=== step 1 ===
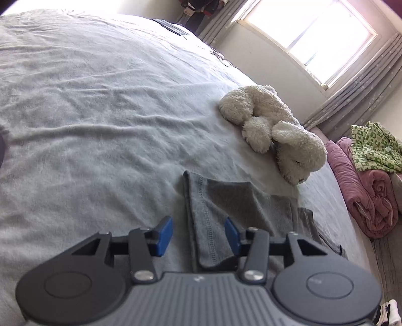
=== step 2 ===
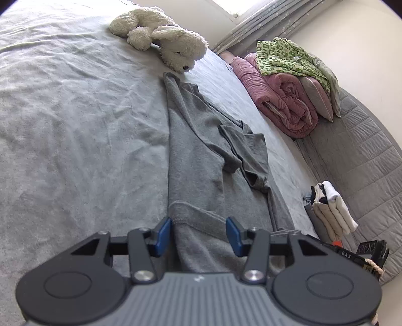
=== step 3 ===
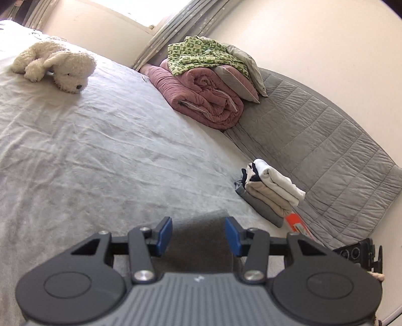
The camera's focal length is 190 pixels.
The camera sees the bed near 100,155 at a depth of 1.0 feet.
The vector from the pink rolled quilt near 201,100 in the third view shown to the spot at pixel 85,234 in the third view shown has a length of 3.3 feet.
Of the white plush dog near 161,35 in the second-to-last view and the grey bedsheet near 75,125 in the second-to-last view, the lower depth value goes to the grey bedsheet.
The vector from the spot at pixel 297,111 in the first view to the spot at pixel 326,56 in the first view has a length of 3.1 feet.
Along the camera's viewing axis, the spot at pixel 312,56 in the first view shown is 5.6 feet out.
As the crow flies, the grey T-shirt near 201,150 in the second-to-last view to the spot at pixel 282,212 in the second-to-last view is 0.7 feet.
